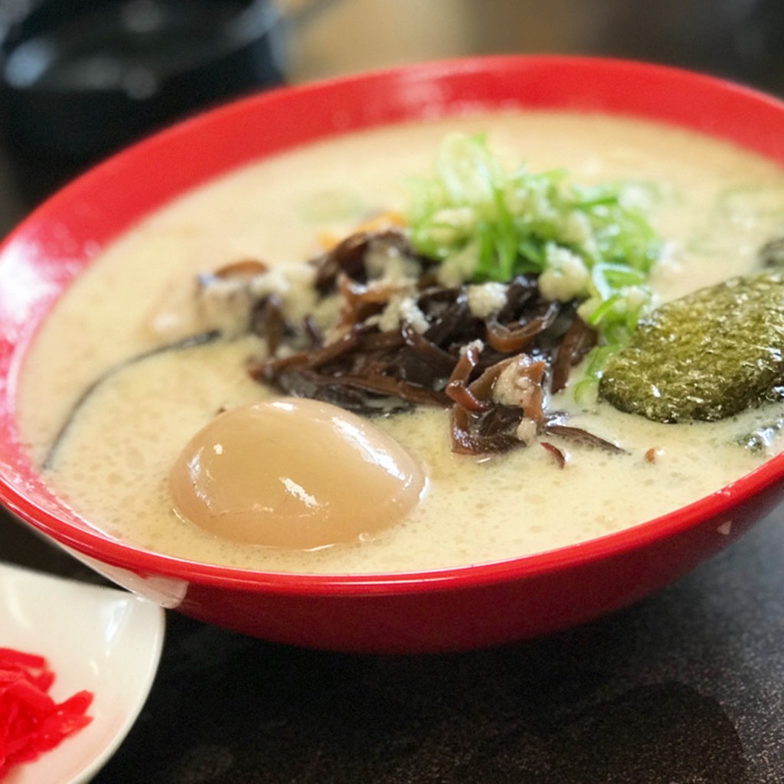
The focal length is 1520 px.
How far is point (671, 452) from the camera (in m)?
0.319
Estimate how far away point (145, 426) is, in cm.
36.1
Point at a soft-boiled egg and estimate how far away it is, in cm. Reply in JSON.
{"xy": [294, 475], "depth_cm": 31.5}
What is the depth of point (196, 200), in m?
0.463
